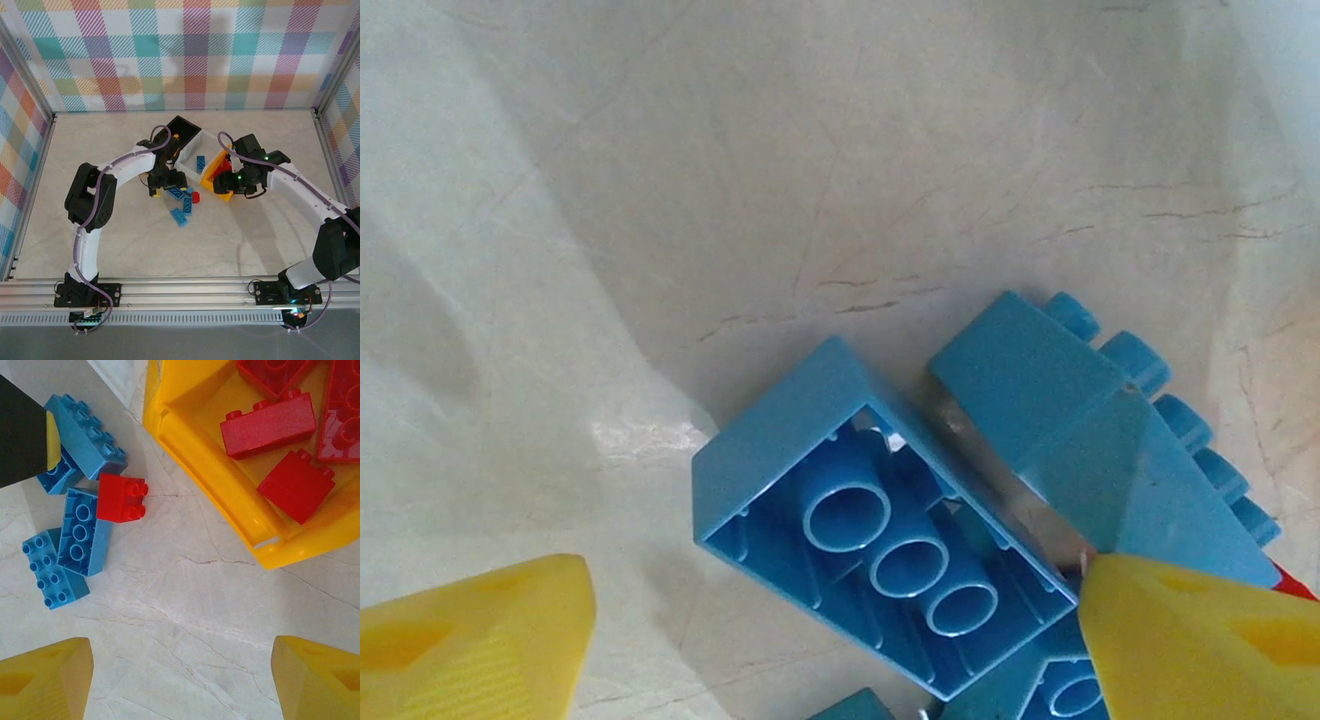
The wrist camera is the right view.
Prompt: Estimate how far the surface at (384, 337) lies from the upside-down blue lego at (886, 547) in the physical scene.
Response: approximately 7.8 cm

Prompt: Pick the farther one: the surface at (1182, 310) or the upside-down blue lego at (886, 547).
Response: the surface at (1182, 310)

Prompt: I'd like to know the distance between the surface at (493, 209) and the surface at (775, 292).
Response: approximately 4.0 cm

